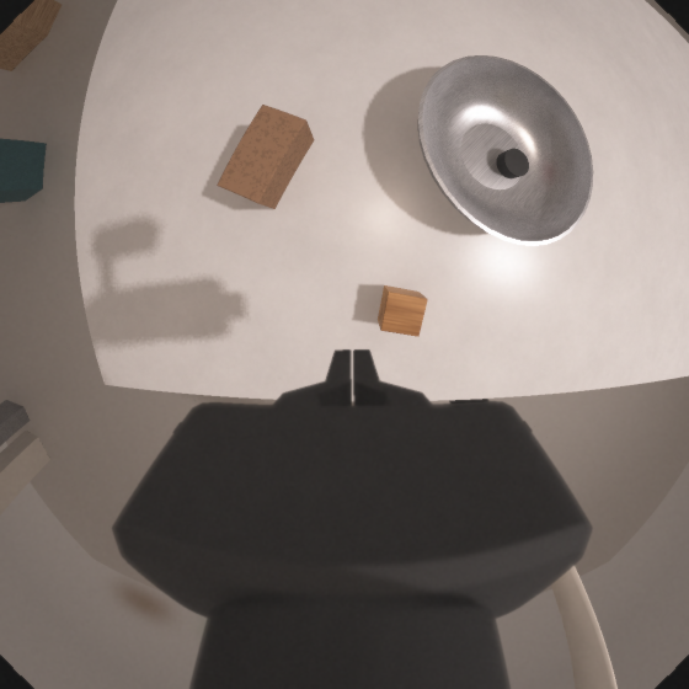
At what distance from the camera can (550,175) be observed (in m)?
0.187

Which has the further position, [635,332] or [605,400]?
[605,400]

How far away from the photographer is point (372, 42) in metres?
0.160

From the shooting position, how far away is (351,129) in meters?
0.198

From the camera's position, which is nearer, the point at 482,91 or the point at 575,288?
the point at 482,91

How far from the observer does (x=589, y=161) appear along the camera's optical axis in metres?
0.147

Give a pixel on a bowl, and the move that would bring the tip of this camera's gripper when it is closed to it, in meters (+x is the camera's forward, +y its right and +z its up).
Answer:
[495, 122], offset (0.056, 0.134, 0.214)

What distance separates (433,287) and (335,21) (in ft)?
0.949

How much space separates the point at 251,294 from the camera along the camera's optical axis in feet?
0.827

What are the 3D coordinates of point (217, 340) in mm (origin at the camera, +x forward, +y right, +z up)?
(269, -127, 4)

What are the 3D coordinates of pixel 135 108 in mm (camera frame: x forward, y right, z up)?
(176, -224, 253)

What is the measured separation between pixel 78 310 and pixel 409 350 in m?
1.635

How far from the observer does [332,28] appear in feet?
0.503

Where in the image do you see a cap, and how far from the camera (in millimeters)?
(512,164), 183 millimeters

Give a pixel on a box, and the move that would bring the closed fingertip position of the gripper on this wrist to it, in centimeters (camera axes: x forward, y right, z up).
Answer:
(267, 156), offset (4.1, -5.7, 14.3)

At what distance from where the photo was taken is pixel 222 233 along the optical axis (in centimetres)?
23.2

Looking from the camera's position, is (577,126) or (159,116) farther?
(159,116)

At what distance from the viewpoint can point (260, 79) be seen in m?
0.176

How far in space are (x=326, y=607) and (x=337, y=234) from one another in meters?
0.243

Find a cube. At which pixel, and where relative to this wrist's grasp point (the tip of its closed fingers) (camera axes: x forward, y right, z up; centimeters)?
(401, 310), offset (9.7, 4.1, 3.8)

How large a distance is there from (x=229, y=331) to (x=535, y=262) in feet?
1.016
